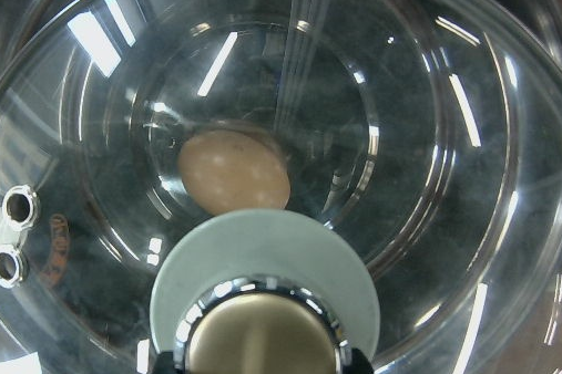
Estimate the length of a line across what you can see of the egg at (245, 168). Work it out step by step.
Real span: about 5.8 cm
Edge pixels: (180, 175), (285, 165)
Apparent span = sqrt((285 - 180)^2 + (175 - 165)^2) = 105 px
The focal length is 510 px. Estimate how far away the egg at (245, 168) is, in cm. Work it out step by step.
Depth = focal length * real span / apparent span = 510 * 5.8 / 105 = 28.2 cm
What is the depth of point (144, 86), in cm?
26.4
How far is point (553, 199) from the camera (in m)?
0.19
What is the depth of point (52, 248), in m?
0.23
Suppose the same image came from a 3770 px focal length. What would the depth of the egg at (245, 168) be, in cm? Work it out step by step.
Depth = focal length * real span / apparent span = 3770 * 5.8 / 105 = 208.2 cm
